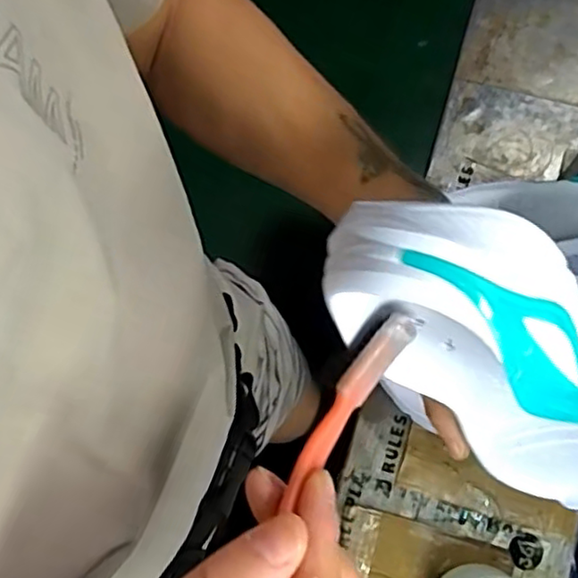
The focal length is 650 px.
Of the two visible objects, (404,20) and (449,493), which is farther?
(404,20)

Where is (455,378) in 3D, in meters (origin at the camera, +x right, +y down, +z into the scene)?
(0.076, 0.041, 0.290)

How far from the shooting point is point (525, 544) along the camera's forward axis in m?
0.602

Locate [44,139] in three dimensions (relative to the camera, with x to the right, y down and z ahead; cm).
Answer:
(-9.2, -5.6, 25.7)

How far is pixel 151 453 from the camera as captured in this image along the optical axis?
319 millimetres

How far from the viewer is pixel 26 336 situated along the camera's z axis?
0.892 feet

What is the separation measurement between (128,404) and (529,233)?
0.200m

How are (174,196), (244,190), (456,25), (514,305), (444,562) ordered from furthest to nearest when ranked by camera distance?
(456,25) → (244,190) → (444,562) → (174,196) → (514,305)

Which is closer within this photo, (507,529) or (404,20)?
(507,529)

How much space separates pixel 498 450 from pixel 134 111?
25.5cm

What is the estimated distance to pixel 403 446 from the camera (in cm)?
63.6

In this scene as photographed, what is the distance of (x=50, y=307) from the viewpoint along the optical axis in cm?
27.8

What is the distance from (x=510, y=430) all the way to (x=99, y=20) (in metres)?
0.279

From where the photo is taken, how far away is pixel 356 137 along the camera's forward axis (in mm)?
388

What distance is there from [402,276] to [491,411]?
6.05 inches

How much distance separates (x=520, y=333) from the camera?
0.670 ft

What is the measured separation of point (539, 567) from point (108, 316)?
50.1cm

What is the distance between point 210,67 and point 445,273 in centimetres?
26.4

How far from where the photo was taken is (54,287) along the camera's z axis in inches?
10.89

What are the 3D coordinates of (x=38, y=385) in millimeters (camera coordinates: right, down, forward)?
(-105, 41, 281)

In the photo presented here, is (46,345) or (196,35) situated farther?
(196,35)

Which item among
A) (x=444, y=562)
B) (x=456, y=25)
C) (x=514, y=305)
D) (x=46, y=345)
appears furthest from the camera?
(x=456, y=25)

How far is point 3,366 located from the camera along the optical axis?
26.6 cm
